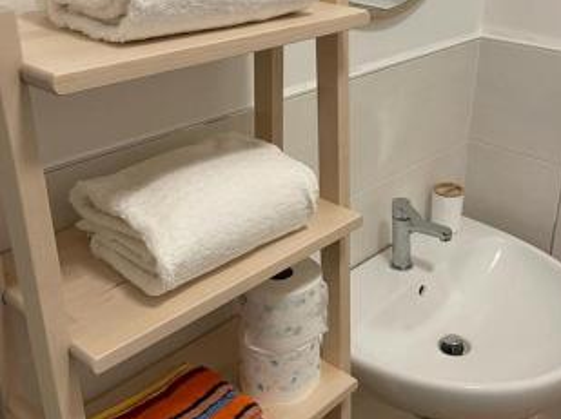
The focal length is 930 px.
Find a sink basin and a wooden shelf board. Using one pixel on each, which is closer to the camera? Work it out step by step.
Sink basin: at (478, 323), depth ≈ 180.9 cm
Wooden shelf board: at (160, 53), depth ≈ 97.0 cm
Compare the depths: 97.0 < 180.9
Closer to the camera: wooden shelf board
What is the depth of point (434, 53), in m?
1.825
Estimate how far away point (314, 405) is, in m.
1.322
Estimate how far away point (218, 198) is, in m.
1.108
